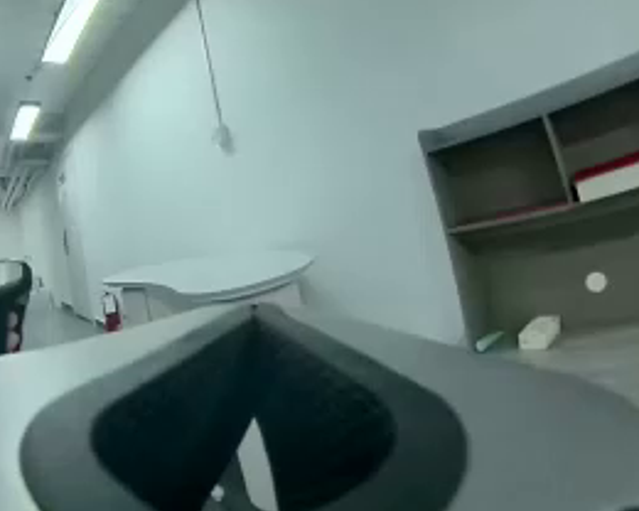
<question>Depth reading at the spot at (423,222)?</question>
<answer>about 112 cm</answer>
<question>Between the spot at (318,219) and the spot at (116,222), how far is it?</question>
<answer>about 199 cm</answer>
<question>What is the true 3D distance from the spot at (423,222) to the spot at (202,254)?</question>
<answer>about 121 cm</answer>
<question>Which is nearer in depth, the spot at (527,210) or the spot at (318,219)?</question>
<answer>the spot at (527,210)</answer>
<question>How far from the camera would you say the spot at (217,200) is?</question>
<answer>about 173 cm</answer>
<question>Compute the depth of the spot at (303,217) in camera coordinates.</question>
<answer>about 141 cm</answer>
<question>Between the spot at (202,254) and the spot at (116,222), how much farther out is the latter?</question>
<answer>about 73 cm</answer>
